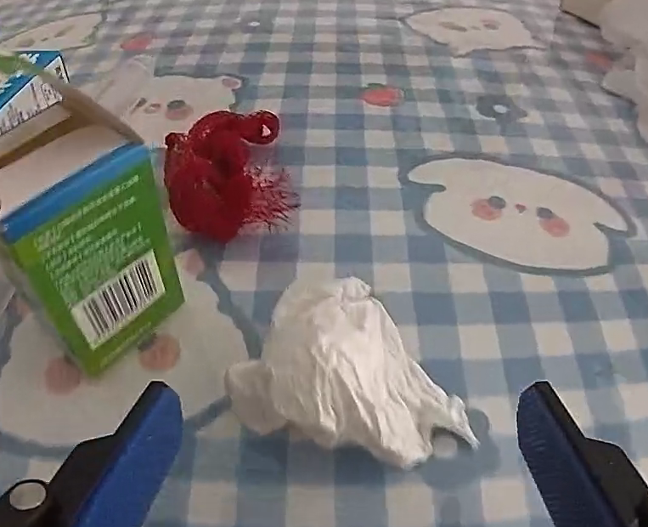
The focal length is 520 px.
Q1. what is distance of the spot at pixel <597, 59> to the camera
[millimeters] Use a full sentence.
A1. The camera is separated from the spot at pixel <597, 59> by 338 mm.

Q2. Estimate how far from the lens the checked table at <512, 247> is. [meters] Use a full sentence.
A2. The distance between the lens and the checked table at <512, 247> is 0.212 m.

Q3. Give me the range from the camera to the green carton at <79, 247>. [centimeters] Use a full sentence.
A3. The green carton at <79, 247> sits 13.7 cm from the camera.

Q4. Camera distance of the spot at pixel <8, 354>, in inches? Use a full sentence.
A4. The spot at pixel <8, 354> sits 7.0 in from the camera.

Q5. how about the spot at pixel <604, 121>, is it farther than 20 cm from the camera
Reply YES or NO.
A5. YES.

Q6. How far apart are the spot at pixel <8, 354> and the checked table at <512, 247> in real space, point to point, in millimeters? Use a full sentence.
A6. A string stretched from the spot at pixel <8, 354> to the checked table at <512, 247> would measure 212 mm.

